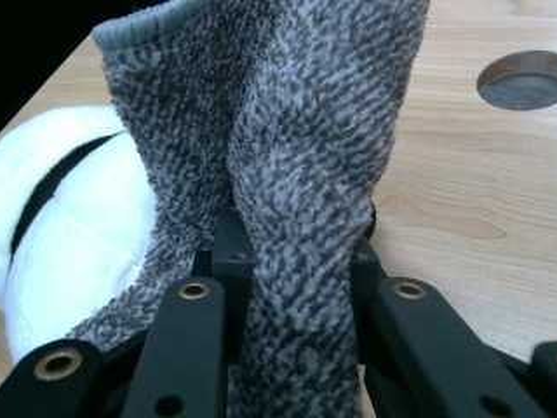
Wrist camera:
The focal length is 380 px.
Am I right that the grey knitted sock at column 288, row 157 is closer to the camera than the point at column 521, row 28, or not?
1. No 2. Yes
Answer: 2
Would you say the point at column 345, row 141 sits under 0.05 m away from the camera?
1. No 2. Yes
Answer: 1
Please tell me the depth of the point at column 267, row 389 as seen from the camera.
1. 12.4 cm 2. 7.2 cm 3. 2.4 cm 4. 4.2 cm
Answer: 2
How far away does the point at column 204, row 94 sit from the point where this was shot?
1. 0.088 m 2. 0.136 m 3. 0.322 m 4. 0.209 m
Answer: 1
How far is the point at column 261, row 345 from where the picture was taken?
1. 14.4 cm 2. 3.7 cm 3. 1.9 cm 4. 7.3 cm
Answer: 4
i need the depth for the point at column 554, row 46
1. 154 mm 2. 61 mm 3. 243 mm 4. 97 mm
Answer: 3
